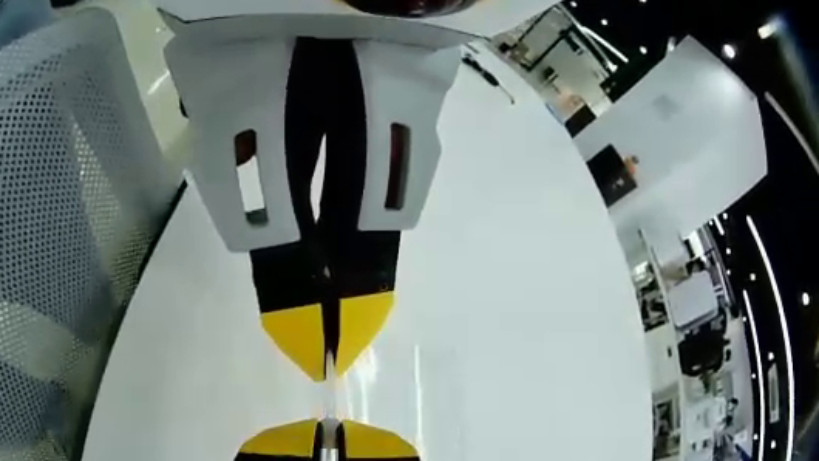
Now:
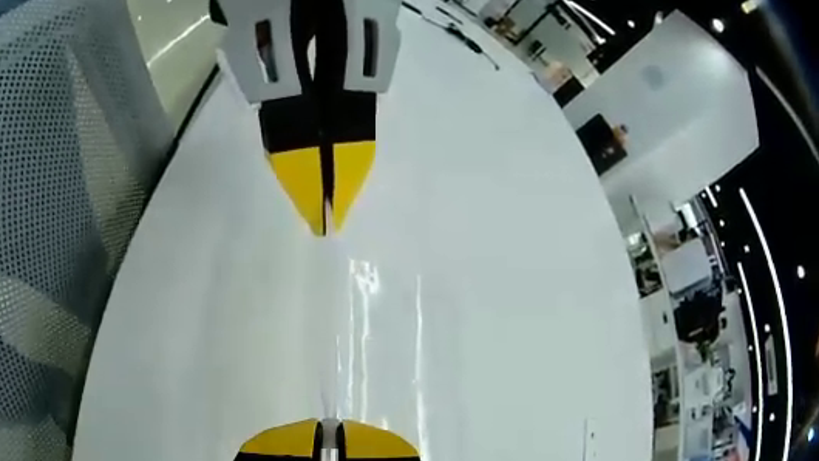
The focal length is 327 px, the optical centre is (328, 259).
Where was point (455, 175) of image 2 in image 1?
[464, 224]
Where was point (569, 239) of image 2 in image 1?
[576, 282]
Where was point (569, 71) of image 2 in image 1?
[581, 99]
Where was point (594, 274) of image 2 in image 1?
[599, 317]
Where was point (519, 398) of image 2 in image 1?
[515, 452]
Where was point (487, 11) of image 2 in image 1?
[502, 37]
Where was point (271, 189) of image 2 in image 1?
hidden
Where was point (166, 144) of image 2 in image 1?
[168, 194]
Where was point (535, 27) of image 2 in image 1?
[548, 52]
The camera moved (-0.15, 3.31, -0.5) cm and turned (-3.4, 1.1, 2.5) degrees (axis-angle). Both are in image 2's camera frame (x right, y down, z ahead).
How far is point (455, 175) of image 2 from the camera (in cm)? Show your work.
In image 1: (464, 224)
Lens distortion: too large to triangulate
Estimated depth ≈ 38.0 cm
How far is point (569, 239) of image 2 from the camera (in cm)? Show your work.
In image 1: (576, 282)
Lens distortion: too large to triangulate
Estimated depth ≈ 48.7 cm
